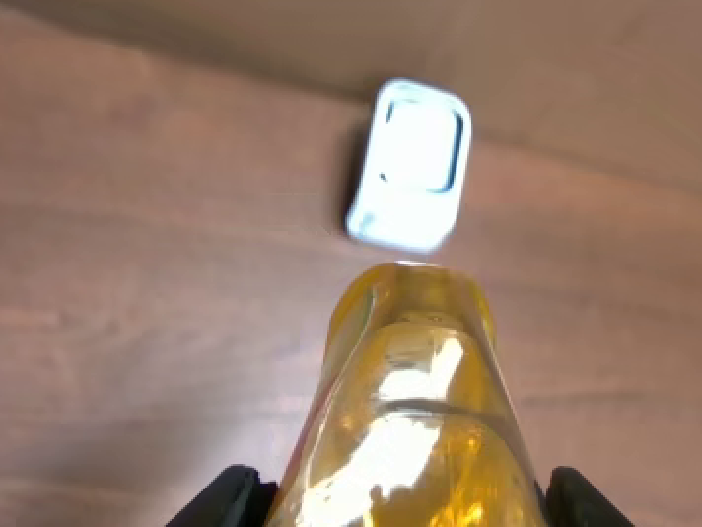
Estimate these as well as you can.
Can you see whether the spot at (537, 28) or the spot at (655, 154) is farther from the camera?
spot at (655, 154)
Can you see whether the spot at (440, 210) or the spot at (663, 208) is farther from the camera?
spot at (663, 208)
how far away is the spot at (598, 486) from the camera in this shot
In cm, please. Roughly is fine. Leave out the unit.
59
